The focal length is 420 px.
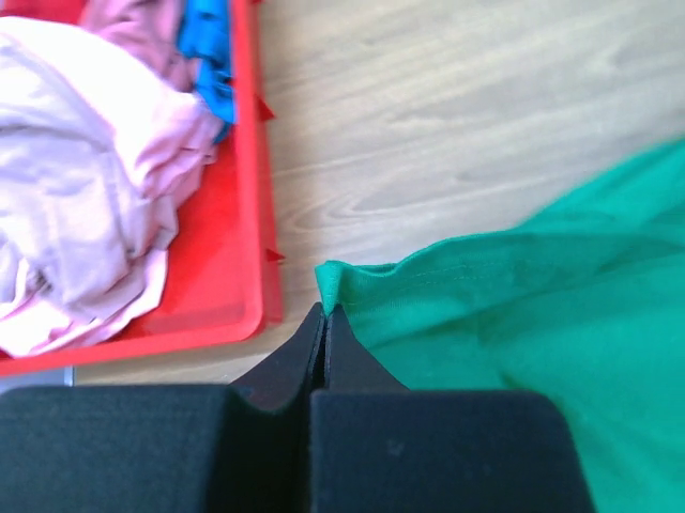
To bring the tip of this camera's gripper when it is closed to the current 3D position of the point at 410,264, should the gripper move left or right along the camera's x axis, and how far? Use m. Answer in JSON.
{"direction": "right", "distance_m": 0.055}

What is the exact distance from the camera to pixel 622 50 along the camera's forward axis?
1.138 ft

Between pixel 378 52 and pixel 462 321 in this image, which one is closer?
pixel 462 321

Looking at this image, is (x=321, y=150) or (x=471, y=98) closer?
(x=471, y=98)

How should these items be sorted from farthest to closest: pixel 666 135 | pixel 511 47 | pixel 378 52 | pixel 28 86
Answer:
pixel 378 52 > pixel 511 47 > pixel 666 135 > pixel 28 86

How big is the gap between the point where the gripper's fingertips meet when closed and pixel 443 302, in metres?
0.180

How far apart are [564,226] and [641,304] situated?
77 mm

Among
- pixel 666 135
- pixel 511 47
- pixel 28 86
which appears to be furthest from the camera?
pixel 511 47

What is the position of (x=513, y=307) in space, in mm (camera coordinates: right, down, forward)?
(128, 35, 318)

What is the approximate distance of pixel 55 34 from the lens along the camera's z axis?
12.20 inches

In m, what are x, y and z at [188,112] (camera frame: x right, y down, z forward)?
(-0.137, -0.131, 0.366)

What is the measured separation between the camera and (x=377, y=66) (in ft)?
1.331

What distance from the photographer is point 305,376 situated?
0.278 ft

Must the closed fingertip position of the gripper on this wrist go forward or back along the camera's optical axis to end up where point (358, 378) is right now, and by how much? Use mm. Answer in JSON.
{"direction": "back", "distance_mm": 67}

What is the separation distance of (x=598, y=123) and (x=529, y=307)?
16.4 centimetres

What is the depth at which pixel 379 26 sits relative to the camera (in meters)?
0.415

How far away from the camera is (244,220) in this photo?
1.036 feet

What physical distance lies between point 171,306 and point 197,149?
15.5cm

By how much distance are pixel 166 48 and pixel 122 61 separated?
0.046 m

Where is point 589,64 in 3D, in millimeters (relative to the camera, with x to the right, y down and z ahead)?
(207, -167, 352)

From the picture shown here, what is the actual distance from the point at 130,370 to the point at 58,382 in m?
0.098

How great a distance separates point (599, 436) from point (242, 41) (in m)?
0.417

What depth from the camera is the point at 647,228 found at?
11.93 inches

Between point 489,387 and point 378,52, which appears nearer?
point 489,387

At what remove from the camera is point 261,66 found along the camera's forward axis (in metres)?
0.440

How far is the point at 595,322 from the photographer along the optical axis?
0.994 feet

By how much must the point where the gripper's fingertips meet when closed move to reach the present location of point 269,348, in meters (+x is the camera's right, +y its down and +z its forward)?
(-0.062, 0.059, 0.224)
